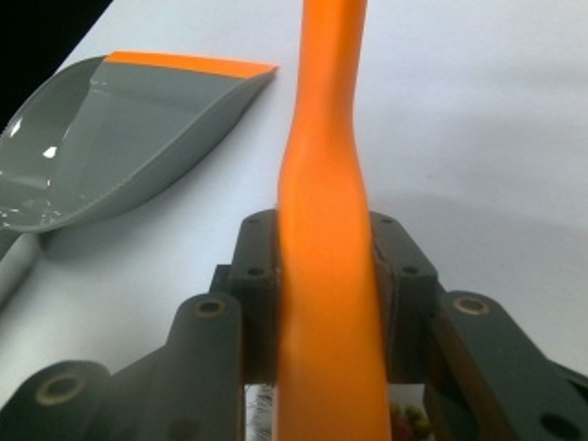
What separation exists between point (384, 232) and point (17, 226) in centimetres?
19.4

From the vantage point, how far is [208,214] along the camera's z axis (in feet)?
0.638

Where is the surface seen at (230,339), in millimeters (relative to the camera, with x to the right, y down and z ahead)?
(-10, 18, 61)

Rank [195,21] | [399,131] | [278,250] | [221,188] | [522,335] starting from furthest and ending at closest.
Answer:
[195,21] > [221,188] > [399,131] > [278,250] > [522,335]

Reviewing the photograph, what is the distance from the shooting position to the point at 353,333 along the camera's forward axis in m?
0.076

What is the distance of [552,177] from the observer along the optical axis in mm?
133

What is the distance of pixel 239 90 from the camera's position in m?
0.203

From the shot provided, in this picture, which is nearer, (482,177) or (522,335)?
(522,335)

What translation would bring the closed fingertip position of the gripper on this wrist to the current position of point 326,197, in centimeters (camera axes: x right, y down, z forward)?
(0.1, -1.1, -2.8)

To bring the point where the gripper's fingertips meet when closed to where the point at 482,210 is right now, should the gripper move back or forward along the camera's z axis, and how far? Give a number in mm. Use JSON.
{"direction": "forward", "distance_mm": 25}

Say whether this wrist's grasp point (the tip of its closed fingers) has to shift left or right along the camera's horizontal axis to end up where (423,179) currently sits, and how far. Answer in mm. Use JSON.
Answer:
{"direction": "right", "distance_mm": 44}

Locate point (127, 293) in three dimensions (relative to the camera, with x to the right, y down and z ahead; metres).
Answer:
(-0.082, 0.036, 0.193)

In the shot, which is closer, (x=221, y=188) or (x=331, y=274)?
(x=331, y=274)

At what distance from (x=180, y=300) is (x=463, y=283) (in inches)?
4.57

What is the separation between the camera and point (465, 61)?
0.557 ft

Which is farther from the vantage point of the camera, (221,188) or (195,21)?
(195,21)

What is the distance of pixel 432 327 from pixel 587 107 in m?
0.118

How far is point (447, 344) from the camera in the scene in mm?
64

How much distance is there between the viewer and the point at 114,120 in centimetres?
27.2

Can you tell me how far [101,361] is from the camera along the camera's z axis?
180 mm

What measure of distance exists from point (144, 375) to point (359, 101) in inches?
6.13

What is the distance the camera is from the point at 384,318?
0.077m

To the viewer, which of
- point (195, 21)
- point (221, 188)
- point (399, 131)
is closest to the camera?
point (399, 131)

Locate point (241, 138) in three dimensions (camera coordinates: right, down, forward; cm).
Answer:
(-2.8, -4.3, 20.9)

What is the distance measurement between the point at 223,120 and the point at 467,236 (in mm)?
130

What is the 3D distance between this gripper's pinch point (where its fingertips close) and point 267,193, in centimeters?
7.6

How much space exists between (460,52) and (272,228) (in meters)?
0.133
